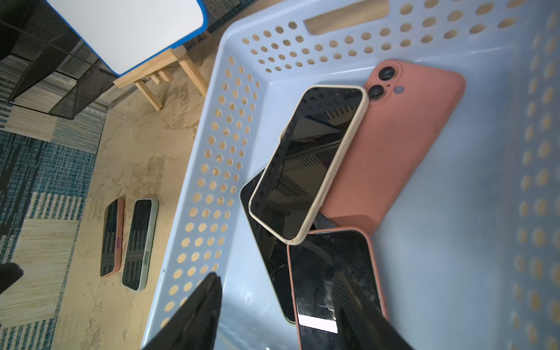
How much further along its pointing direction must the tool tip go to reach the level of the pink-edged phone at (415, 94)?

120 millimetres.

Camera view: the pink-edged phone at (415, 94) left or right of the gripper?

Right.

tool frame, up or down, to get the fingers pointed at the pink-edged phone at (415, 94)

Up.

